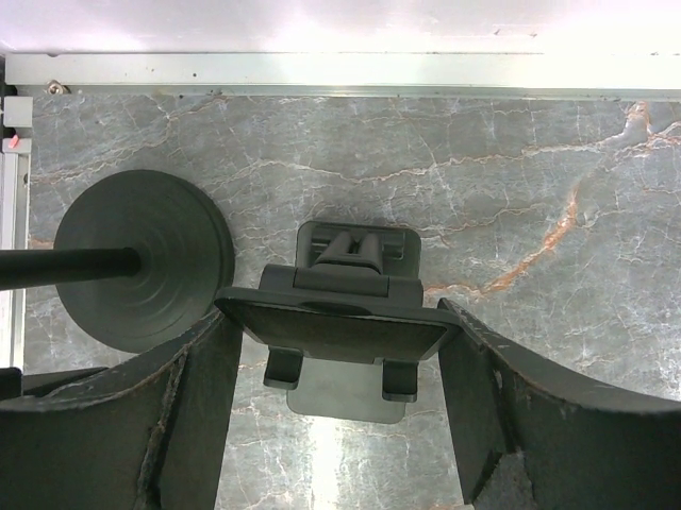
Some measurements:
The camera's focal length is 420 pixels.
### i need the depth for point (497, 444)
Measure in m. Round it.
0.09m

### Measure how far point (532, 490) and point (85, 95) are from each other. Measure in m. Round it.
0.32m

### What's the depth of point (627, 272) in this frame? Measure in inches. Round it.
9in

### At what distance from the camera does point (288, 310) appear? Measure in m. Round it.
0.12m

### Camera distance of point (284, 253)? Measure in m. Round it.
0.26m

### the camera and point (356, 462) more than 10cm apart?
yes

